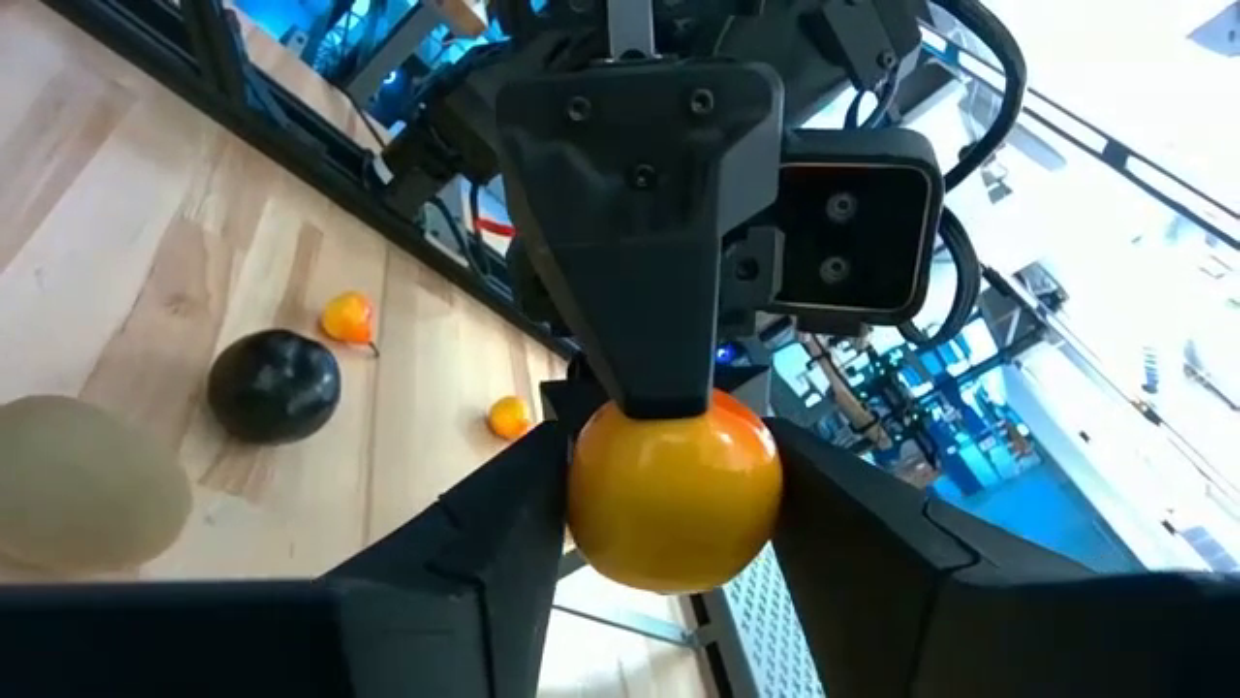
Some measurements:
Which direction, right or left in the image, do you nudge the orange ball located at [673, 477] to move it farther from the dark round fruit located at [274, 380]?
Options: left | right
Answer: right
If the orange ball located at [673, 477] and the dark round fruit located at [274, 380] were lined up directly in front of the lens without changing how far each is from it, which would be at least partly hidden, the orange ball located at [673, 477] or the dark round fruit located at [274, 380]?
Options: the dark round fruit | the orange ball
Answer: the dark round fruit
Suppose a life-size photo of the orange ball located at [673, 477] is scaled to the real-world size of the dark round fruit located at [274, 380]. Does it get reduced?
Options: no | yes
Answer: no
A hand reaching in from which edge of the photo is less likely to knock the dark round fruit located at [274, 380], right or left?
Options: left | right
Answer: right
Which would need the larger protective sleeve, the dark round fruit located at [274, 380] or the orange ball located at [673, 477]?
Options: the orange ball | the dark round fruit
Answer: the dark round fruit
